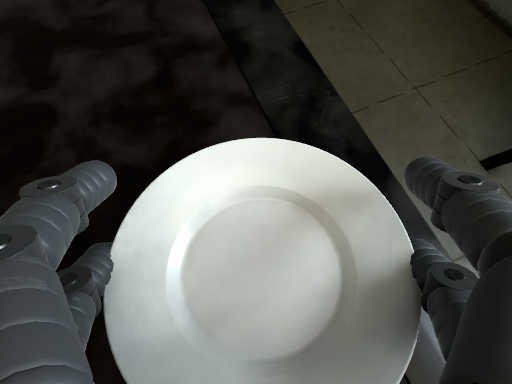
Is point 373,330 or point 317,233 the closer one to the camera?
point 373,330

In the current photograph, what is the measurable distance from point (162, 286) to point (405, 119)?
4.081 ft

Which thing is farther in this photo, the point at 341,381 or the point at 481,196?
the point at 341,381

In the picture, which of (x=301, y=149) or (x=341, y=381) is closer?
(x=341, y=381)

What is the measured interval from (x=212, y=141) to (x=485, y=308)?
19.8 cm

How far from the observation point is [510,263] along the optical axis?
0.211 feet

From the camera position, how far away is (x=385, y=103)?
1.218m

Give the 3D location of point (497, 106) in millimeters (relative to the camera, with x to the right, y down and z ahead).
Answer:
(909, -322, 1213)

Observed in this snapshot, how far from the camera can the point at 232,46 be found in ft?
0.900

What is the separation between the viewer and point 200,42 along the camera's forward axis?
0.276 metres

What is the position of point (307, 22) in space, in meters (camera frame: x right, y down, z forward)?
(0.226, -0.743, 1.412)

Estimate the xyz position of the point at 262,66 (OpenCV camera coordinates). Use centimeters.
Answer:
(0.5, -10.3, 26.4)

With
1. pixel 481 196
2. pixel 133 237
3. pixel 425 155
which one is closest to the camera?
pixel 481 196

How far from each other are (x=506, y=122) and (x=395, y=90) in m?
0.408

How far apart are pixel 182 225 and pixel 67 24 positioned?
0.252m

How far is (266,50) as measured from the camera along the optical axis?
27.4 centimetres

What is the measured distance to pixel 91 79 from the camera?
25.8 centimetres

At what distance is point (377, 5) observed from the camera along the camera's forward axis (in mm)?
1463

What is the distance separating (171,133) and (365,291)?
17.0cm

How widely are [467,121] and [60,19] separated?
1.310 metres

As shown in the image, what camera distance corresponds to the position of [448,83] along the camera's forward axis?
1.262 meters

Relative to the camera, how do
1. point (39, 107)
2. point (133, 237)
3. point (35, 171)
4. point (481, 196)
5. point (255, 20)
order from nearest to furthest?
point (481, 196), point (133, 237), point (35, 171), point (39, 107), point (255, 20)

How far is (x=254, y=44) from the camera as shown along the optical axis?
27.5 cm
